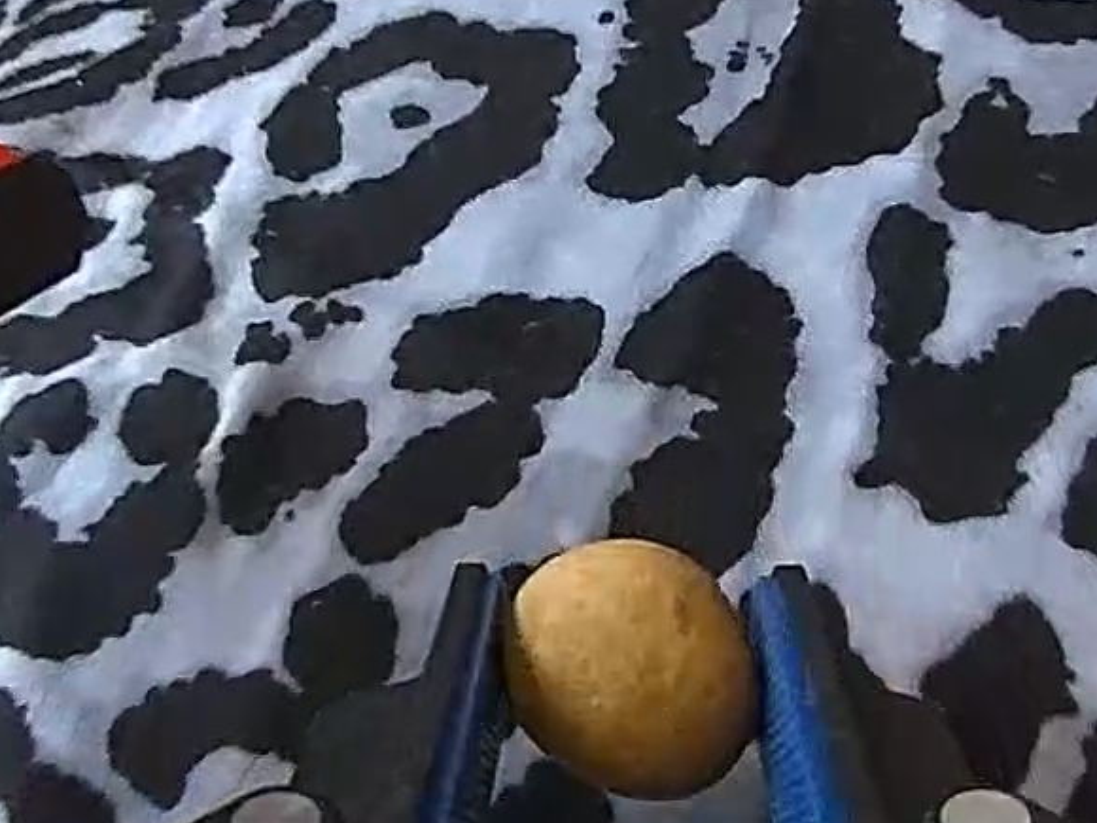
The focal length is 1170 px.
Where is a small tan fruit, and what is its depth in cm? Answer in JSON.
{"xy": [626, 647], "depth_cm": 10.8}
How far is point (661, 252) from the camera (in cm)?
20.2
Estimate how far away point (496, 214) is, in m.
0.216
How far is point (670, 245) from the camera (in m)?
0.203
